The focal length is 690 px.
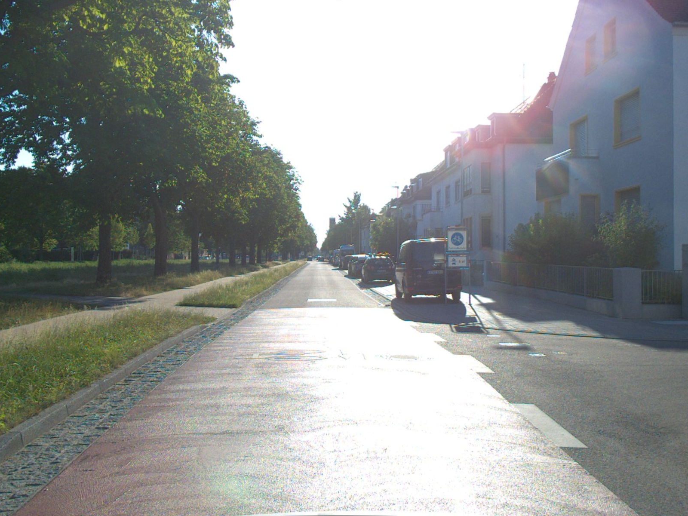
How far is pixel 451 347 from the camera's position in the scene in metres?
11.1

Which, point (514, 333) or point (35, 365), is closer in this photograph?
point (35, 365)

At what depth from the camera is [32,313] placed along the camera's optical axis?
1546cm

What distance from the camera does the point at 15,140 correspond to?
24614mm

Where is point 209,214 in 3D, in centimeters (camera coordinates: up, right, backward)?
(294, -946, -4875)

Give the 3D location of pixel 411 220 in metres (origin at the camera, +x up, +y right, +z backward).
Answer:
(3.67, 6.94, -71.81)

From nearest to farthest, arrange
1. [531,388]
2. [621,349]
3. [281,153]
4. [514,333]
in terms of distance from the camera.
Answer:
[531,388]
[621,349]
[514,333]
[281,153]

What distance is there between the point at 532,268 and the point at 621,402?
53.1 feet

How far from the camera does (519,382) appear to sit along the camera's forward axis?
8.27 metres

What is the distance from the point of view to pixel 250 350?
10376mm

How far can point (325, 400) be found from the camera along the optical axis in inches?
277

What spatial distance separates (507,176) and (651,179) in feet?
58.3

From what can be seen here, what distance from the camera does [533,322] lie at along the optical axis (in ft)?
51.0

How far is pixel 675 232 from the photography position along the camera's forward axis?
1963 cm

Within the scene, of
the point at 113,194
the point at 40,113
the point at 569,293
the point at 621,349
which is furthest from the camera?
the point at 113,194

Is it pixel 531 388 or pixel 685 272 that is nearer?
pixel 531 388

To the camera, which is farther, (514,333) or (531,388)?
(514,333)

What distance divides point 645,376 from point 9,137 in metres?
22.6

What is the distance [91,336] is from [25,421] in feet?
14.6

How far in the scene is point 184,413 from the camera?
6.46 metres

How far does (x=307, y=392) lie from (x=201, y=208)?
34656 millimetres

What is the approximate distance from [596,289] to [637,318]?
2080mm

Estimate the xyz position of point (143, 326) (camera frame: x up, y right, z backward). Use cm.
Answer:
(-125, -387, -1333)
